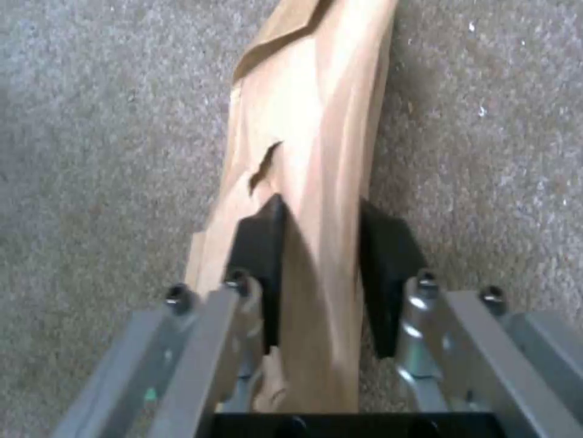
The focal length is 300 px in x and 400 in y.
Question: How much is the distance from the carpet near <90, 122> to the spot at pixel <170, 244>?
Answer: 3.1 in

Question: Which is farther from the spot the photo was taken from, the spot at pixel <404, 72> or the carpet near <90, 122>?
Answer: The carpet near <90, 122> is farther.

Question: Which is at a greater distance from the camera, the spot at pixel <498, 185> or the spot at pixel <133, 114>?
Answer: Probably the spot at pixel <133, 114>.

